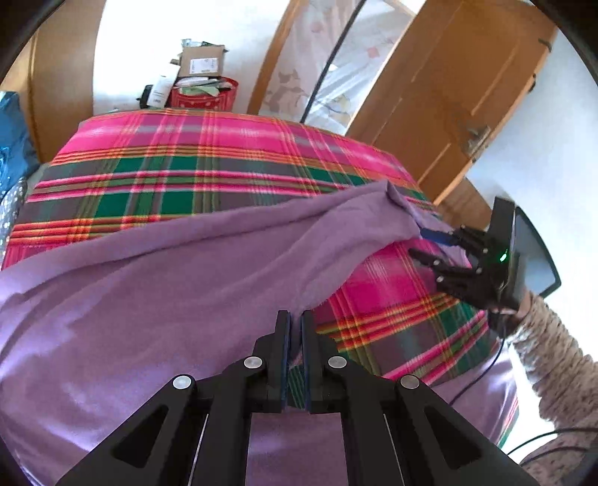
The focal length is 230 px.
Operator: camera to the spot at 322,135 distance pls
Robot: 0.454 meters.
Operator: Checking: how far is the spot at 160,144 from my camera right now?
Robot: 0.260 meters.
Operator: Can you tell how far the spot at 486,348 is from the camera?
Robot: 0.272 meters.
